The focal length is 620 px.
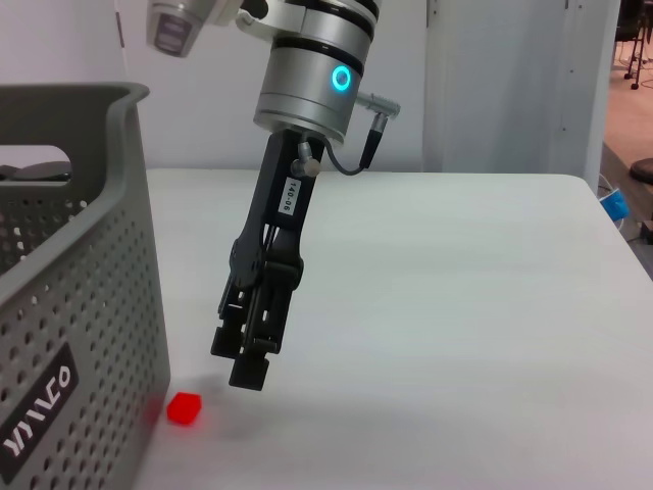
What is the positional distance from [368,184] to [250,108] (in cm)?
20.0

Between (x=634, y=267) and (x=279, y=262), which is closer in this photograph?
(x=279, y=262)

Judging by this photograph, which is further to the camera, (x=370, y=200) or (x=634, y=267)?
(x=370, y=200)

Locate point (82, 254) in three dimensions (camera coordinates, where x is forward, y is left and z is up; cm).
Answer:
(26.9, 10.2, -0.2)

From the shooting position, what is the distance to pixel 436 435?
1.191 ft

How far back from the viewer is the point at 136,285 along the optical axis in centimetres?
33.5

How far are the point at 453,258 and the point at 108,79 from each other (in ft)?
1.701

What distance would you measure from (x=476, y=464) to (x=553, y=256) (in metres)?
0.285

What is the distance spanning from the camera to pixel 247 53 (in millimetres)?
812

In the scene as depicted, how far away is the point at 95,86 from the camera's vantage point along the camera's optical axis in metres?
0.364

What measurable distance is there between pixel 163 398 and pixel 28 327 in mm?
170

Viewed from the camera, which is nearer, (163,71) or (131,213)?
(131,213)

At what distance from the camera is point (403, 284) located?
0.533m

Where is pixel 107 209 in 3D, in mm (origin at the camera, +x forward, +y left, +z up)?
(276, 94, 18)

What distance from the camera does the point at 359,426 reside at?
14.68 inches

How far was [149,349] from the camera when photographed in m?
0.354

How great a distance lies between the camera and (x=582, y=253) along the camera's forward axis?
57.3cm
